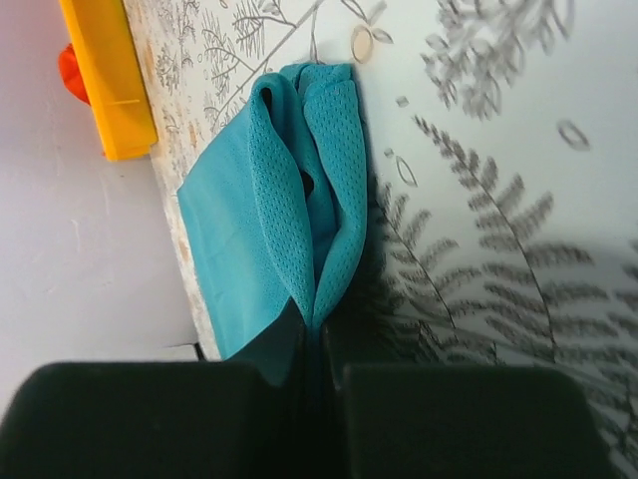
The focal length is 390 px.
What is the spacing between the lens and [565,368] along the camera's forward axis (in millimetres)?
70

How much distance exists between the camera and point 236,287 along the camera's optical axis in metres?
0.22

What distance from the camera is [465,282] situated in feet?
0.28

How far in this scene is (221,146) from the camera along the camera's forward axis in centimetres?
18.9

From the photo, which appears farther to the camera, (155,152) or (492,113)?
(155,152)

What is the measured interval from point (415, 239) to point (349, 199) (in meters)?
0.02

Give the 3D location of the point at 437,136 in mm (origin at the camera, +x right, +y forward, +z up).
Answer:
(25, 82, 23)

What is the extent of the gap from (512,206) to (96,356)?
793 mm

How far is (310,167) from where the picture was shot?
0.369ft

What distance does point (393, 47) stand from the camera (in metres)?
0.09

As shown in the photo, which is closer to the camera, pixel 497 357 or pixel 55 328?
pixel 497 357

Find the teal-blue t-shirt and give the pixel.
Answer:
(263, 229)

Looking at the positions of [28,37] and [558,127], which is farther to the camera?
[28,37]

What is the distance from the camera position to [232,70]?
182mm

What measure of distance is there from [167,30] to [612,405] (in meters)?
0.32

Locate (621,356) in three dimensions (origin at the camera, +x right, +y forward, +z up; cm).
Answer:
(4.7, 6.1, -1.8)

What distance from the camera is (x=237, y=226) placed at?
197mm
